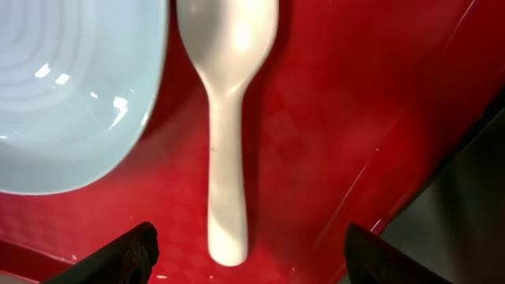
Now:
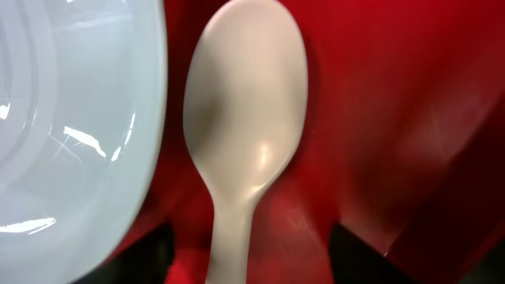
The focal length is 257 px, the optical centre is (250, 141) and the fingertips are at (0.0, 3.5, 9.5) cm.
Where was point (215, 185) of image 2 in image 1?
[210, 81]
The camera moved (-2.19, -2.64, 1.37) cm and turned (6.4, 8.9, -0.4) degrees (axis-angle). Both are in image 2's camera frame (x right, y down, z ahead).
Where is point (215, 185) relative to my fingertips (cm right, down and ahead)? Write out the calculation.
Match in image 1: (210, 81)
Lens distortion: small
With the camera's turn undone = (210, 81) rotated by (-6.4, -8.9, 0.4) degrees = (169, 109)
Parallax in y = 109 - 185 = -76 px
Pixels from centre = 109 - 141 = -32 px
Depth = (focal length * move down - pixels from centre * move ahead) / parallax = (257 * (-2.64) - (-32) * 1.37) / (-76) = (-678.48 - (-43.84)) / (-76) = -634.64 / (-76) = 8.4 cm
Right of the camera = (x - centre x) * depth / focal length = (215 - 250) * 8.4 / 257 = -1.1 cm
Down from the camera = (y - centre y) * depth / focal length = (185 - 141) * 8.4 / 257 = 1.4 cm
Offset = (right, down, depth) - fingertips = (-1.1, 1.4, 8.4) - (0.0, 3.5, 9.5) = (-1.1, -2.1, -1.1) cm
Is that point where the fingertips would close? no
